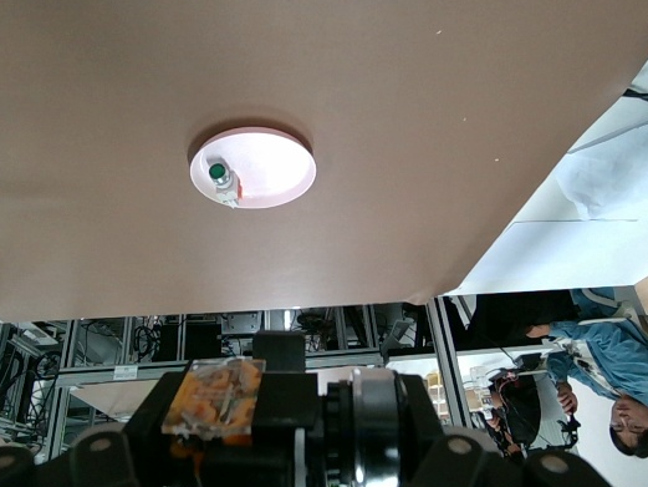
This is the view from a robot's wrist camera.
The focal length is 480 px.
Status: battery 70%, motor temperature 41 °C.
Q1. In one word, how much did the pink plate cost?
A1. Unknown

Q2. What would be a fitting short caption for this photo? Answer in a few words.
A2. Tabletop seen from a robot gripper

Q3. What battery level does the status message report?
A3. The battery level is 70%.

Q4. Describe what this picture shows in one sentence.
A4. A gripper holding a clear packet of orange pieces is in front of a brown tabletop with a pale pink plate on it, with metal framing, cables and people in the background.

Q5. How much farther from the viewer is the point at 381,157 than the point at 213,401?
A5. 23.5 inches

